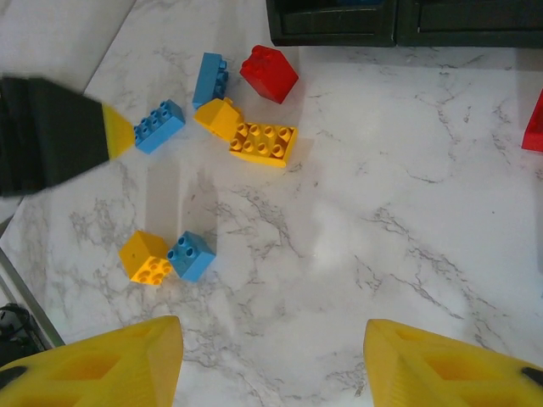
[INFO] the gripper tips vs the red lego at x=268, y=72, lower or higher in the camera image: lower
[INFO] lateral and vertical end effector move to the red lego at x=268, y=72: 1 centimetre left and 6 centimetres up
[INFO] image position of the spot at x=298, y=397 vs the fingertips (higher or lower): lower
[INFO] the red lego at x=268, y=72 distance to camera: 30 centimetres
